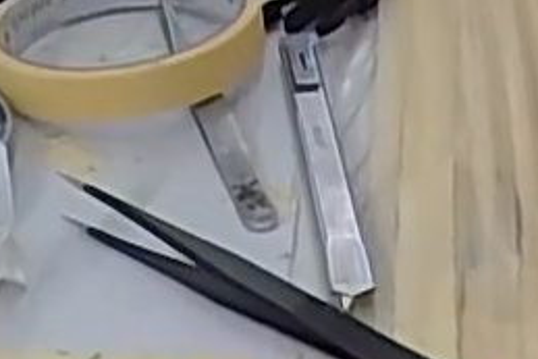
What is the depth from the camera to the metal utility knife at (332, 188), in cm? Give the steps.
Edge pixels: (292, 34), (355, 300)
Actual size across the line of sight ≈ 7.6 cm
Apparent size = √((355 - 292)² + (300 - 34)²) = 273 px
Focal length ≈ 1290 px
Depth = focal length × actual size / apparent size = 1290 × 7.6 / 273 = 35.9 cm
